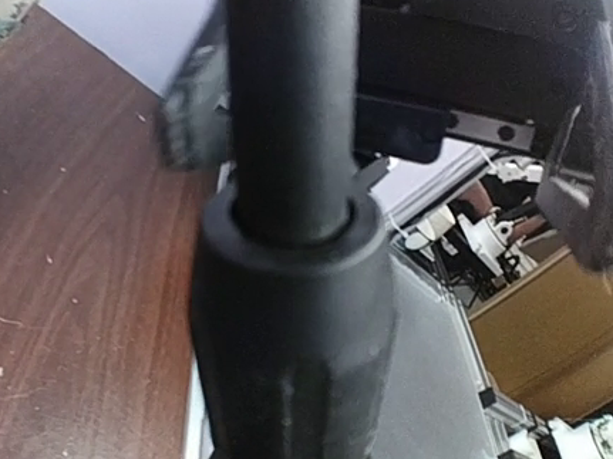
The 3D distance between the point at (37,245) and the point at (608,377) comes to 299.4 centimeters.
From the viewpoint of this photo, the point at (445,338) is 72.3 centimeters away.
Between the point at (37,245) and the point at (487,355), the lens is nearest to the point at (37,245).
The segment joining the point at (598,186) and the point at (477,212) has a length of 129.0 centimeters.
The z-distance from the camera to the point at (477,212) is 129.5 centimeters.
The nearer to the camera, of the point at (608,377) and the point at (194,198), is the point at (194,198).
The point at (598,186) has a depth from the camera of 7.8 centimeters.
